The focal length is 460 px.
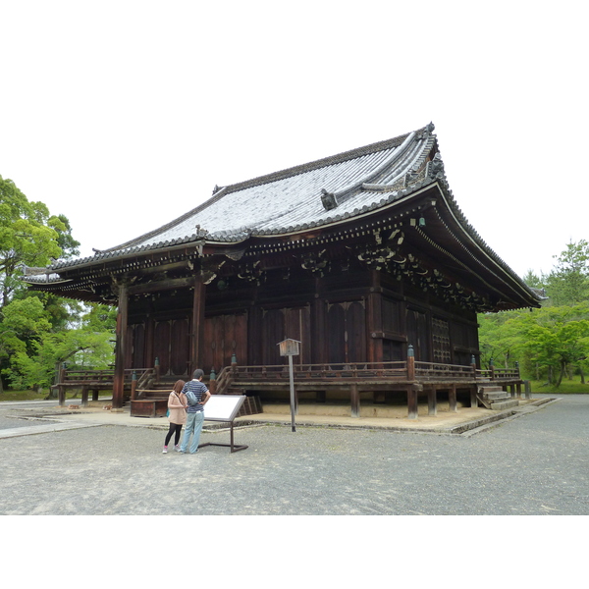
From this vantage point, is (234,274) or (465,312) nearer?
(234,274)

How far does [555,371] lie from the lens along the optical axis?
127ft

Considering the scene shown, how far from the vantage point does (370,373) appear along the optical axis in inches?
523

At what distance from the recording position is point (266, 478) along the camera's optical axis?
5.69 metres

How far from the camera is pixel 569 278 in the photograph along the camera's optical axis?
4531cm

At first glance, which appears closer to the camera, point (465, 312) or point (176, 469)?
point (176, 469)

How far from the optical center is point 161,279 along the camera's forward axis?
1496 cm

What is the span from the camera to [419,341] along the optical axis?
15.9 metres

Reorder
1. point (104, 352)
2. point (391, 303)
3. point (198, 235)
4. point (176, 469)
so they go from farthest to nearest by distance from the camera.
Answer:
point (104, 352) → point (391, 303) → point (198, 235) → point (176, 469)

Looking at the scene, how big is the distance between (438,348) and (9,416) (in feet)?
47.8

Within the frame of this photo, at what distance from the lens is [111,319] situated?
35.4m

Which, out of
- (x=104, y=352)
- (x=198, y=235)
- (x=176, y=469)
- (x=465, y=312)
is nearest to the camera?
(x=176, y=469)

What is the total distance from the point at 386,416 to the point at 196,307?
20.1 feet

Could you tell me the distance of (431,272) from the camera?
50.9 feet

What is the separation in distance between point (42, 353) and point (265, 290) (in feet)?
58.0

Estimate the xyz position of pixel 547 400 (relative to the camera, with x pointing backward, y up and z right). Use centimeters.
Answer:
(-2200, -502, 1202)

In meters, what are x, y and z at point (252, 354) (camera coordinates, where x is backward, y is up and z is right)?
(-15.19, -1.98, -1.37)

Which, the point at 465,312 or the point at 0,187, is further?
the point at 0,187

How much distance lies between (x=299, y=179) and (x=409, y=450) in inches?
682

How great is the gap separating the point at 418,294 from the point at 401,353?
2.66 m

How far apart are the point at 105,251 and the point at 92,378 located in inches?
186

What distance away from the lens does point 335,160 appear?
23.0m

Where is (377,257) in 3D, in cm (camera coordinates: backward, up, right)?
(-1269, 101, 227)
